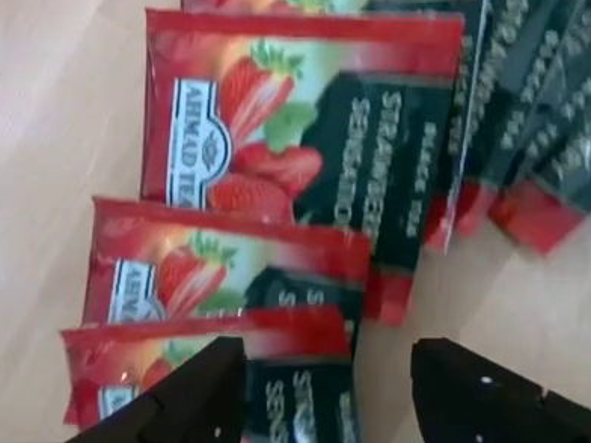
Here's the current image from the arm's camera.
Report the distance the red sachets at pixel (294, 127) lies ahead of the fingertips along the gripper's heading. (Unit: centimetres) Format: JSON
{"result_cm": 2.2}
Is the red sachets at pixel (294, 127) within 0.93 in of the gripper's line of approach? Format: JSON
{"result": false}
